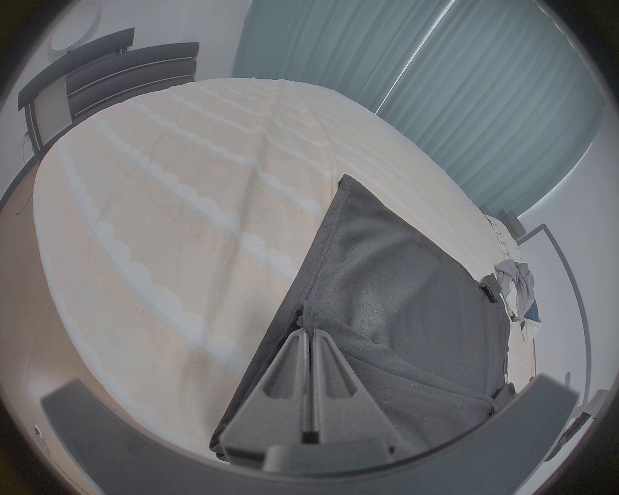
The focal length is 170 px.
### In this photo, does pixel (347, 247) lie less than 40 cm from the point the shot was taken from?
yes

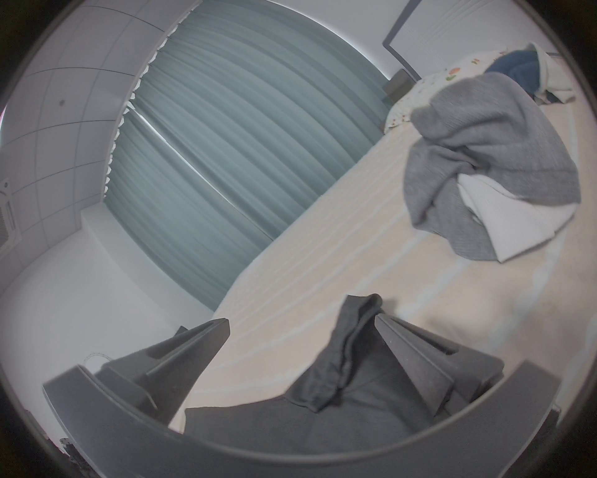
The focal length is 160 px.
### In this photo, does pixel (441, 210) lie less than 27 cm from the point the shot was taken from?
yes

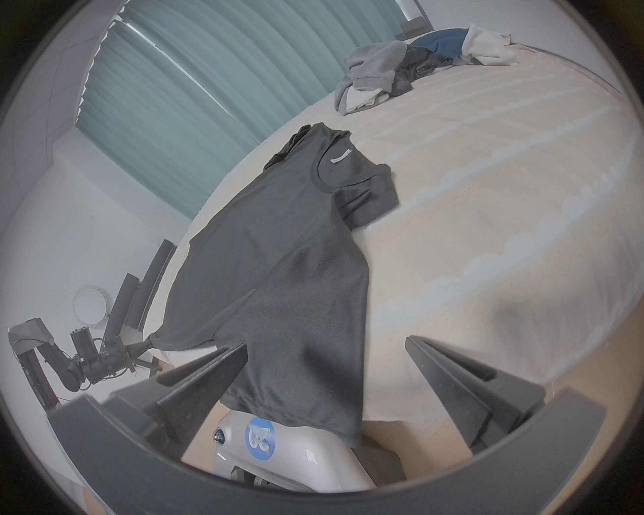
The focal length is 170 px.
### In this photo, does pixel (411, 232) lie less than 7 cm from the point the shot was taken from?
no

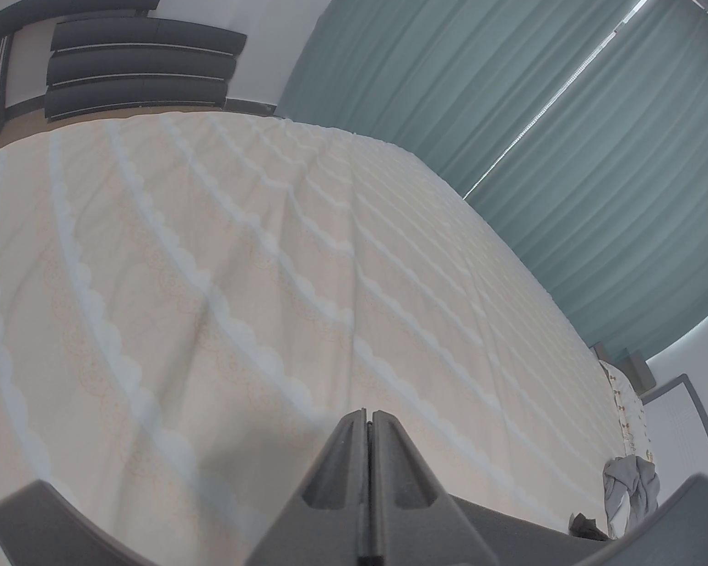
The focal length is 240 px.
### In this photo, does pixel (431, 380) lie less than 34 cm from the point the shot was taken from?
yes

